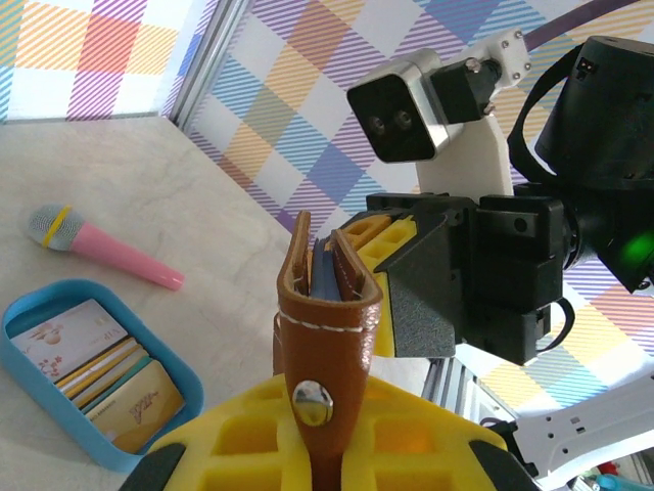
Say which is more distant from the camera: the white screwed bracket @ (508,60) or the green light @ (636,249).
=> It's the green light.
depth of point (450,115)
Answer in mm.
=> I'd estimate 167 millimeters.
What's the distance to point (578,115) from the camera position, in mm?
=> The depth is 189 millimeters.
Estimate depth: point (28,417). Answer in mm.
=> 333 millimeters from the camera.
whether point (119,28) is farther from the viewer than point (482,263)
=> Yes
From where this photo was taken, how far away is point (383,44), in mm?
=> About 675 millimeters from the camera.
